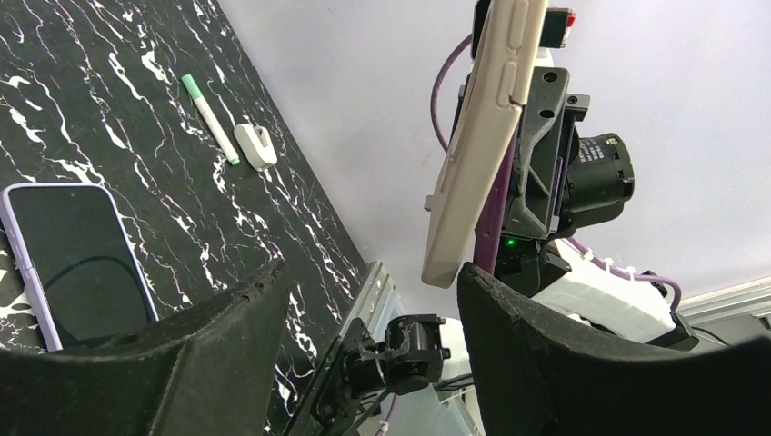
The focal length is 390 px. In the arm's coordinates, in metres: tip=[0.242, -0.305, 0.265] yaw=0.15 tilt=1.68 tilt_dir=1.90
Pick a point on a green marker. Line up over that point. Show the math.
Green marker: pixel (215, 128)
Spot straight below the gripper: (4, 421)
Gap right in the picture ≈ -0.011 m, after correcting for the viewing angle (in raw pixels, the point is right of the landing spot)
Gap up in the picture ≈ 0.357 m
Picture right, in the arm's axes = (cos(yaw), sin(yaw)) = (cos(0.15), sin(0.15)) = (0.989, 0.149)
Picture up, in the arm's axes = (-sin(yaw), cos(yaw)) = (-0.149, 0.989)
Move = gap right · picture right + gap up · picture up = -0.011 · (0.989, 0.149) + 0.357 · (-0.149, 0.989) = (-0.064, 0.351) m
New position = tip + move = (0.242, -0.305) + (-0.064, 0.351) = (0.178, 0.046) m
Distance to move = √((-0.064)² + 0.351²) = 0.357 m
Already lined up (within 0.02 m)? 0.357 ≥ 0.02, so no
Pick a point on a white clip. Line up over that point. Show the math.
White clip: pixel (256, 147)
Spot straight below the gripper: (4, 421)
Gap right in the picture ≈ 0.043 m
Gap up in the picture ≈ 0.377 m
Picture right, in the arm's axes = (cos(yaw), sin(yaw)) = (cos(0.15), sin(0.15)) = (0.989, 0.149)
Picture up, in the arm's axes = (-sin(yaw), cos(yaw)) = (-0.149, 0.989)
Move = gap right · picture right + gap up · picture up = 0.043 · (0.989, 0.149) + 0.377 · (-0.149, 0.989) = (-0.014, 0.379) m
New position = tip + move = (0.242, -0.305) + (-0.014, 0.379) = (0.228, 0.074) m
Distance to move = √((-0.014)² + 0.379²) = 0.379 m
Already lined up (within 0.02 m)? 0.379 ≥ 0.02, so no
